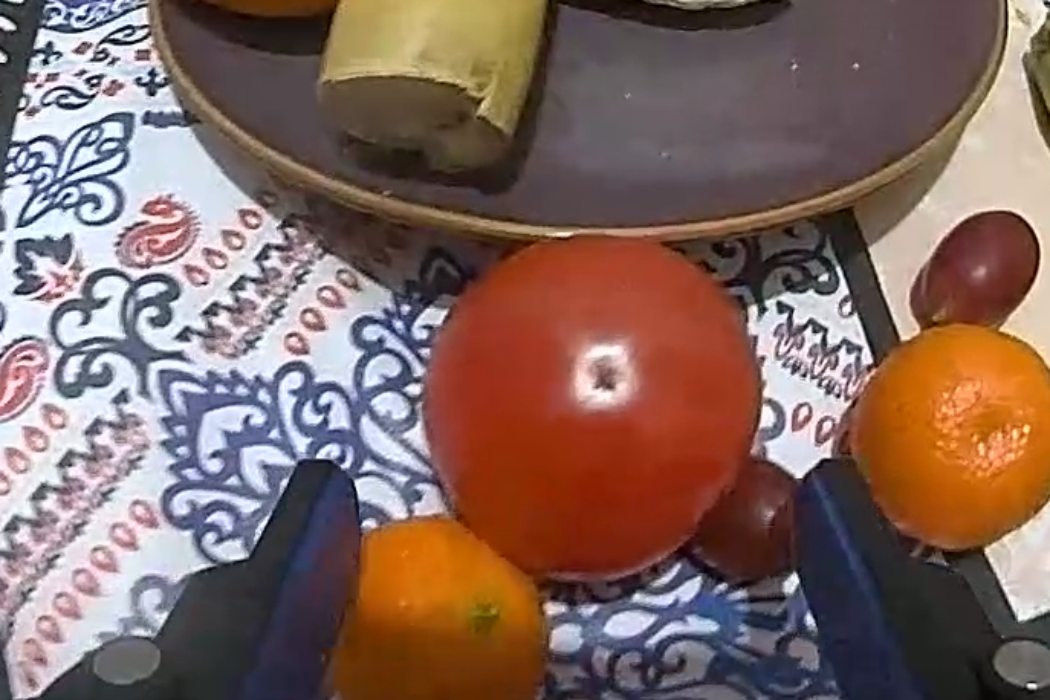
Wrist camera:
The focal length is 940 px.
What's the grasp width for the red tomato at [592, 382]?
[A] 4.3 cm
[B] 2.0 cm
A

Which object has the greater depth, the red tomato at [592, 382] or the dark purple plate at [676, 127]?
[A] the red tomato
[B] the dark purple plate
B

